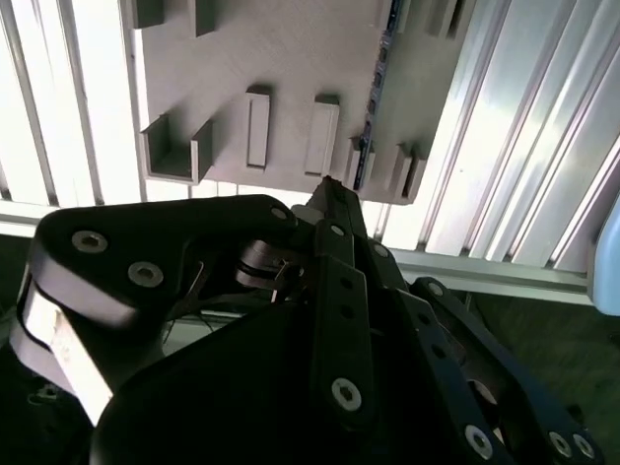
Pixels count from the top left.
**Question:** Camera distance of the grey holder tray located at [288, 66]? Tell me briefly.
**Answer:** Roughly 25.8 centimeters from the viewpoint.

**Question:** For the surface at [330, 271] and the surface at [103, 295], which is farther from the camera? Tell me briefly.
**Answer:** Farther: the surface at [330, 271]

**Question:** Quick sanity check: the surface at [555, 101] more than 55 centimeters out from the camera?
**Answer:** no

**Question:** How far is the surface at [341, 222] from me, looking through this camera? Tell me briefly.
**Answer:** 12.9 centimeters or so.

**Question:** How far off is the surface at [602, 39] from whoever took this picture? Tell me briefly.
**Answer:** I'd say 25.1 centimeters.

